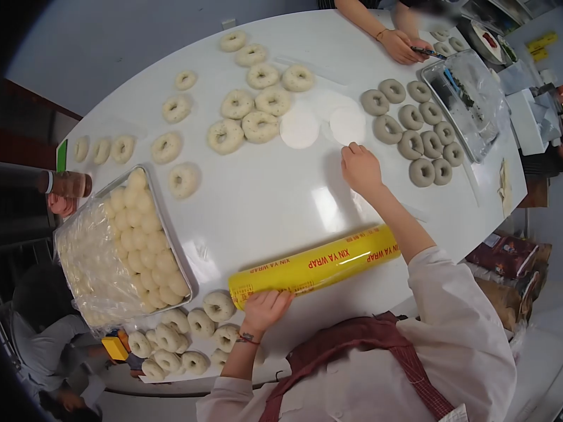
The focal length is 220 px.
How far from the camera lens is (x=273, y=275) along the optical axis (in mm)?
458

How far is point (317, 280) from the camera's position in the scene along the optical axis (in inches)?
17.75

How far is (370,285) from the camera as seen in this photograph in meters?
0.545

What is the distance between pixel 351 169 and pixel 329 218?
0.481 feet

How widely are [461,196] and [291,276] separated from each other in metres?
0.625

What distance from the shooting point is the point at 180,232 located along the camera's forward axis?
0.525m

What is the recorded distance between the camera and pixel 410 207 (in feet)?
1.828

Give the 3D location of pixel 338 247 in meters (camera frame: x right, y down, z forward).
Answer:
(0.126, 0.081, 0.469)

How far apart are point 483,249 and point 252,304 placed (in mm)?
1883

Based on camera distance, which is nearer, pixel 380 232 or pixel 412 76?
pixel 380 232

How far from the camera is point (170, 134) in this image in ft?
1.661

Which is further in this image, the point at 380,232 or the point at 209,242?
the point at 209,242

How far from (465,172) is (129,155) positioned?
1.076 m

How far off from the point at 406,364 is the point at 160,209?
0.598 meters

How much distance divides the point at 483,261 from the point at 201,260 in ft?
6.509

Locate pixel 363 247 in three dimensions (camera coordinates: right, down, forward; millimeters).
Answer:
(184, 83, 461)

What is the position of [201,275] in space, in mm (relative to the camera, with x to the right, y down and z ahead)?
(-219, 173, 542)

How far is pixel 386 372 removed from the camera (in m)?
0.175

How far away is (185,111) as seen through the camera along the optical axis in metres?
0.501

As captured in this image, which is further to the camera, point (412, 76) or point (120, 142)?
point (412, 76)

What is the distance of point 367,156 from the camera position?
42.7cm
